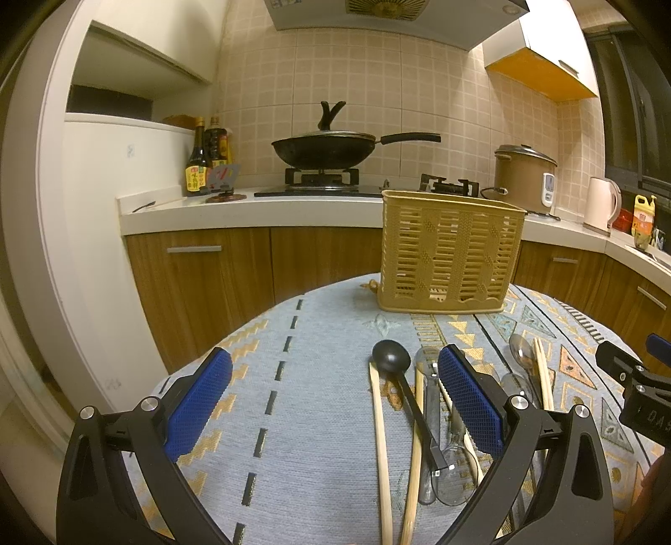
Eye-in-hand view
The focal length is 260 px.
Operator: How far away from the viewer does the black ladle sit? [inches]
Robot: 9
Operator: what is distance between the spot at pixel (274, 267) and the spot at pixel (347, 197)
[inches]
Robot: 8
Operator: How far is the spot at pixel (302, 98) from me, looking through this camera? [inches]
Robot: 34
